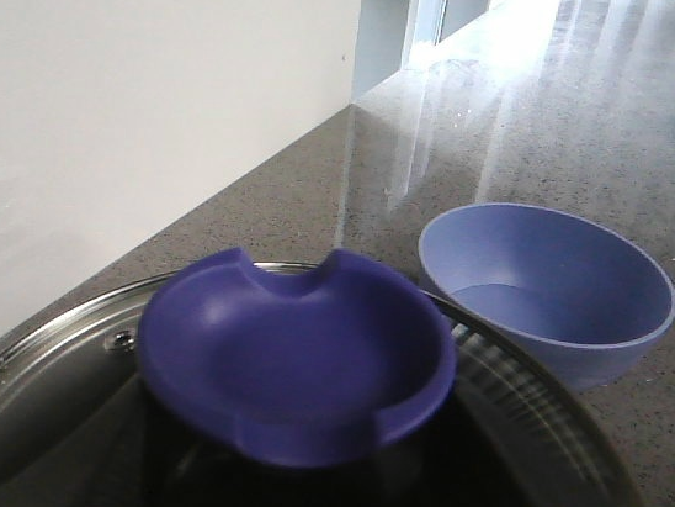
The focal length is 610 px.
**Question:** Are the gripper fingertips closer than 50 centimeters to the lighter blue bowl at (574, 291)? Answer yes or no.
**Answer:** Yes

